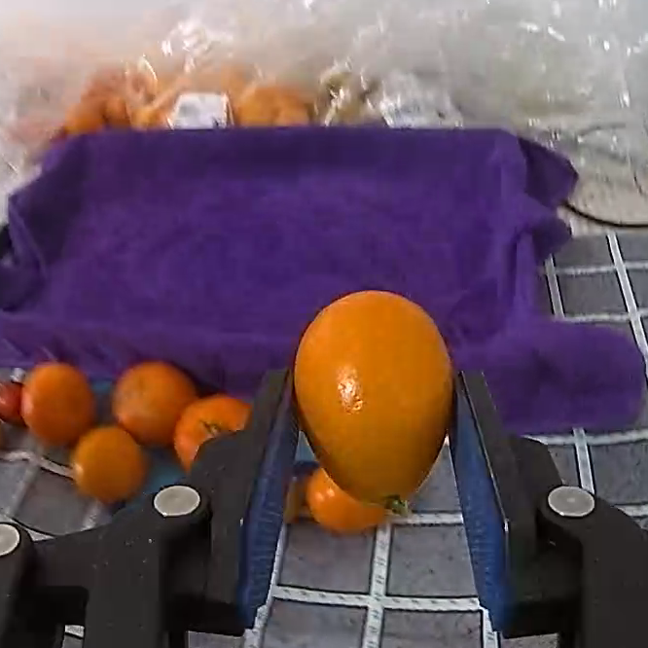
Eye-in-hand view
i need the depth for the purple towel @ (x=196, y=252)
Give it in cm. ~36.1 cm
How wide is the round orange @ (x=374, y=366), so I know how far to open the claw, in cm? ~2.9 cm
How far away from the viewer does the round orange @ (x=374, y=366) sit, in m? ~0.102 m
